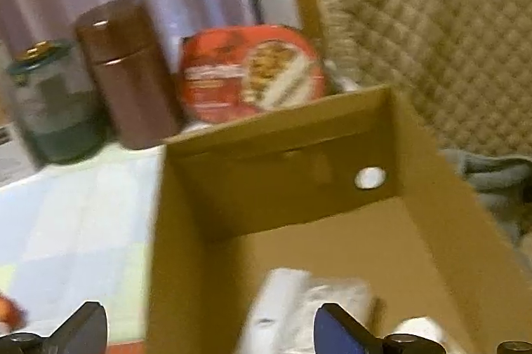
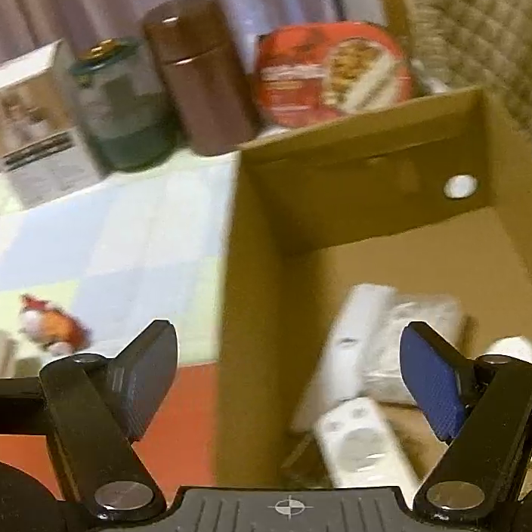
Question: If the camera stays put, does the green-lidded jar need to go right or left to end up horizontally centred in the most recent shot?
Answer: right

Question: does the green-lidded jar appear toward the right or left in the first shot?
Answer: left

